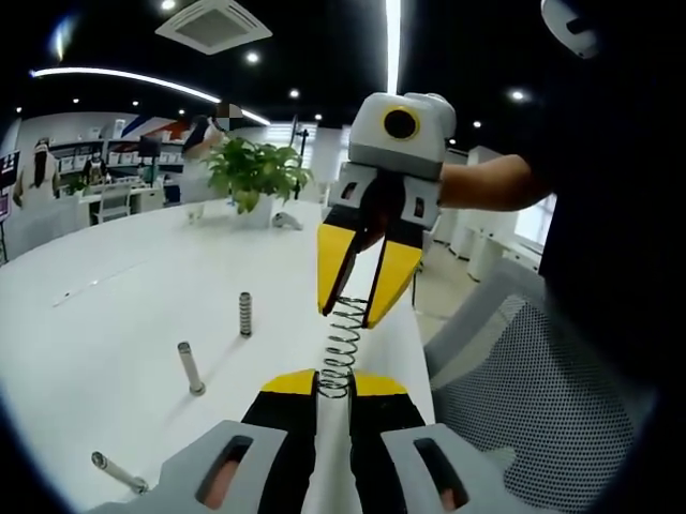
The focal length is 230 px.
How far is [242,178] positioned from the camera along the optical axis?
0.67m

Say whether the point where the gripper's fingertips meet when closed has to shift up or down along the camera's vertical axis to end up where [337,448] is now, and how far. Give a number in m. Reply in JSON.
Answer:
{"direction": "down", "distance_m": 0.090}

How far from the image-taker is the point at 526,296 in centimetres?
18.8

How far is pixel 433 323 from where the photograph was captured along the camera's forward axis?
197.2 cm

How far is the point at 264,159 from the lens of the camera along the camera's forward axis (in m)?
0.68

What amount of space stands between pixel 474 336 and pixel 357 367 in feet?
0.50

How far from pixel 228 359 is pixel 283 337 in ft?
0.25

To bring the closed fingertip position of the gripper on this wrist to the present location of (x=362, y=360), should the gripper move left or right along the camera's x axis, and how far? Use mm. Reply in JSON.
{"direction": "right", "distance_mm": 25}

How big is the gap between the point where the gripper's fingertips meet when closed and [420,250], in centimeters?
7.9

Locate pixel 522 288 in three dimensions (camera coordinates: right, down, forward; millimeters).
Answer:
(211, 26, 197)

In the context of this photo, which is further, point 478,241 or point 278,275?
point 478,241

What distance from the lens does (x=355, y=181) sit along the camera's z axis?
0.16m

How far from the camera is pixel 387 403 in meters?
0.07

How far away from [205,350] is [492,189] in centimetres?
44.6

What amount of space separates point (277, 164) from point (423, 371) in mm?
730

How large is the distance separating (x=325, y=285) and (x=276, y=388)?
52 mm

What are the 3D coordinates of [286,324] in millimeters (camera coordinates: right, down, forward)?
(-71, 80, 293)

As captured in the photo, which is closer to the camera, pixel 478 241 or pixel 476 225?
pixel 478 241

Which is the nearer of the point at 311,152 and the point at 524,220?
the point at 524,220

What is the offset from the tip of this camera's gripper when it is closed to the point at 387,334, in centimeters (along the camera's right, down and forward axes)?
(6.5, 4.0, 19.2)

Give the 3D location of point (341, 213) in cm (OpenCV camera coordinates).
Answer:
(0.1, -3.2, 13.5)

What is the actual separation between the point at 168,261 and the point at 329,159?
4.83m

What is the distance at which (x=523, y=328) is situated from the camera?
17.6 centimetres

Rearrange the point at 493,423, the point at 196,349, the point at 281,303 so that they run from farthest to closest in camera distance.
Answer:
the point at 281,303 → the point at 196,349 → the point at 493,423

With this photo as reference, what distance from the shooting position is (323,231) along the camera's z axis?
123 mm

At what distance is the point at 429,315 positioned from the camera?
6.927 feet

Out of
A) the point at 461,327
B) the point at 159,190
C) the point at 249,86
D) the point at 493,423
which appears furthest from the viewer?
the point at 249,86
